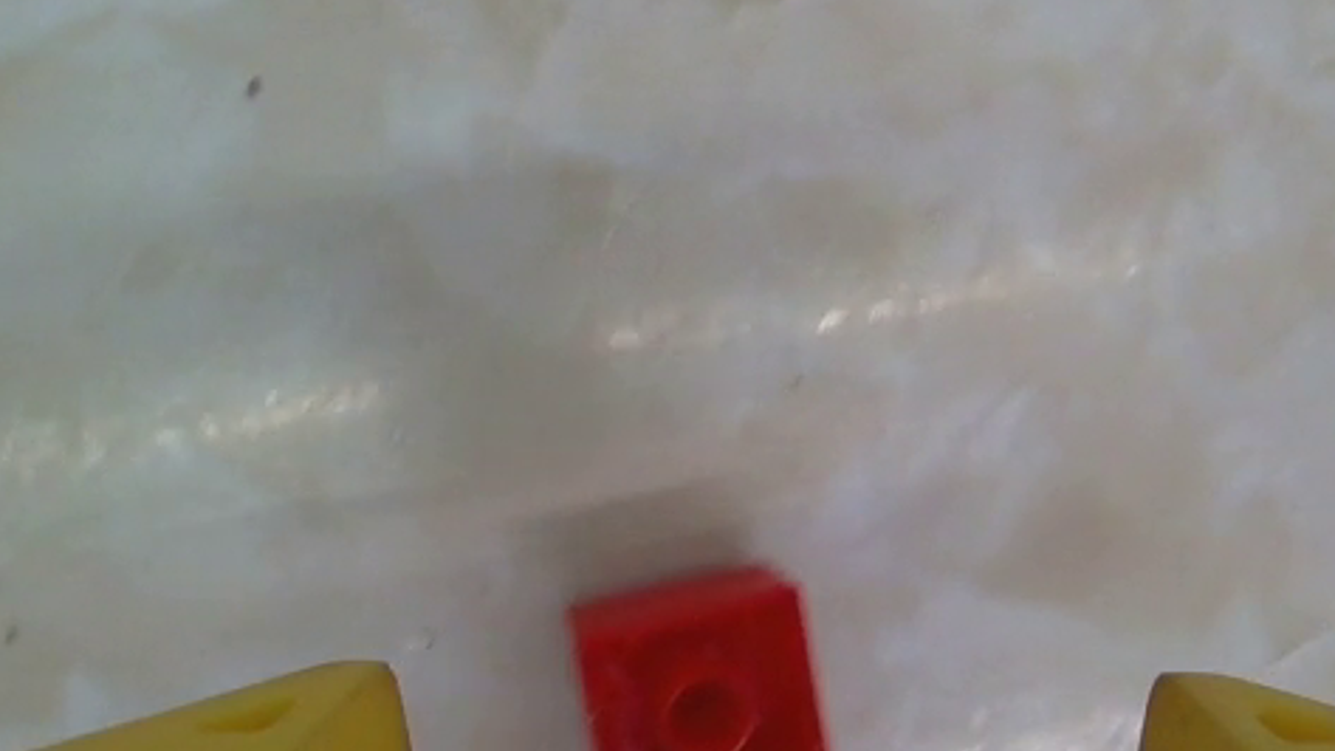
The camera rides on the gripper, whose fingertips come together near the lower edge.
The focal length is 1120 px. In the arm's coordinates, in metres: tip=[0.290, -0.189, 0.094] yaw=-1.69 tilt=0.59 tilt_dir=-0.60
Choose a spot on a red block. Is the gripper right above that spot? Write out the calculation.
Red block: pixel (692, 664)
Going straight down, the gripper lands at: (635, 585)
Error right in the picture ≈ 0.007 m
Error up in the picture ≈ -0.009 m
Picture right, in the arm's axes = (cos(yaw), sin(yaw)) = (cos(-1.69), sin(-1.69)) = (-0.119, -0.993)
Picture up, in the arm's axes = (-sin(yaw), cos(yaw)) = (0.993, -0.119)
Move = error right × picture right + error up × picture up = 0.007 × (-0.119, -0.993) + (-0.009) × (0.993, -0.119) = (-0.010, -0.006) m
Goal = tip + move = (0.290, -0.189) + (-0.010, -0.006) = (0.280, -0.195) m
Distance to move = √((-0.010)² + (-0.006)²) = 0.012 m
Lined up (within 0.02 m)? 0.012 < 0.02, so yes
